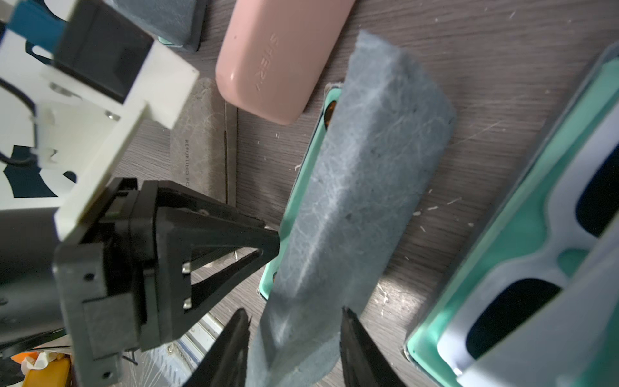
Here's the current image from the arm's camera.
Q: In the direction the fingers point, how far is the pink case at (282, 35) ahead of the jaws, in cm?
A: approx. 8.9 centimetres
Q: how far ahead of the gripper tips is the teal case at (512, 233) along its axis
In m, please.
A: approx. 0.022 metres
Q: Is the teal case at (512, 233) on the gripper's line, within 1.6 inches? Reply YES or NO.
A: NO
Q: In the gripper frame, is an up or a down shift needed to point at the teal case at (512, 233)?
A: up
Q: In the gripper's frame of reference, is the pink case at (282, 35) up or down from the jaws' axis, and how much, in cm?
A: 10.9 centimetres up
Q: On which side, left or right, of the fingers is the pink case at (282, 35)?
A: left
